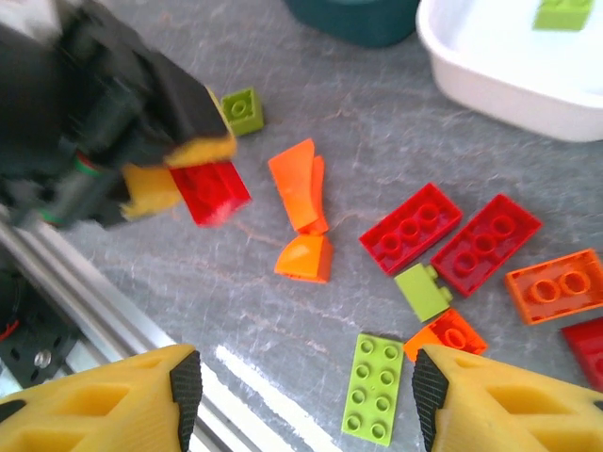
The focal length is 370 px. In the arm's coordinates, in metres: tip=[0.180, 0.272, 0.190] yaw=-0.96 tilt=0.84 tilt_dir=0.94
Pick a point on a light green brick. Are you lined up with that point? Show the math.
Light green brick: pixel (428, 298)
Going straight down, the gripper lands at: (390, 353)
Offset right in the image ≈ 0.027 m
Offset up in the image ≈ 0.032 m
Image right, in the arm's axes = (cos(yaw), sin(yaw)) = (cos(-0.96), sin(-0.96)) = (0.574, -0.819)
Image up, in the arm's axes = (-sin(yaw), cos(yaw)) = (0.819, 0.574)
Move = offset right × image right + offset up × image up = 0.027 × (0.574, -0.819) + 0.032 × (0.819, 0.574) = (0.042, -0.004) m
New position = tip + move = (0.180, 0.272) + (0.042, -0.004) = (0.222, 0.268) m
Distance to move = √(0.042² + (-0.004)²) = 0.042 m
Lined up (within 0.02 m)? 0.042 ≥ 0.02, so no
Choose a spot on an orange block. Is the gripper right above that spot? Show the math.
Orange block: pixel (306, 256)
Going straight down, the gripper lands at: (390, 353)
Offset right in the image ≈ -0.050 m
Offset up in the image ≈ 0.064 m
Image right, in the arm's axes = (cos(yaw), sin(yaw)) = (cos(-0.96), sin(-0.96)) = (0.574, -0.819)
Image up, in the arm's axes = (-sin(yaw), cos(yaw)) = (0.819, 0.574)
Move = offset right × image right + offset up × image up = -0.050 × (0.574, -0.819) + 0.064 × (0.819, 0.574) = (0.024, 0.078) m
New position = tip + move = (0.180, 0.272) + (0.024, 0.078) = (0.204, 0.350) m
Distance to move = √(0.024² + 0.078²) = 0.082 m
Lined up (within 0.02 m)? 0.082 ≥ 0.02, so no
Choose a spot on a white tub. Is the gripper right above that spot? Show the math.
White tub: pixel (549, 96)
Going straight down, the gripper lands at: (390, 353)
Offset right in the image ≈ 0.105 m
Offset up in the image ≈ 0.135 m
Image right, in the arm's axes = (cos(yaw), sin(yaw)) = (cos(-0.96), sin(-0.96)) = (0.574, -0.819)
Image up, in the arm's axes = (-sin(yaw), cos(yaw)) = (0.819, 0.574)
Move = offset right × image right + offset up × image up = 0.105 × (0.574, -0.819) + 0.135 × (0.819, 0.574) = (0.171, -0.009) m
New position = tip + move = (0.180, 0.272) + (0.171, -0.009) = (0.351, 0.263) m
Distance to move = √(0.171² + (-0.009)²) = 0.171 m
Lined up (within 0.02 m)? 0.171 ≥ 0.02, so no
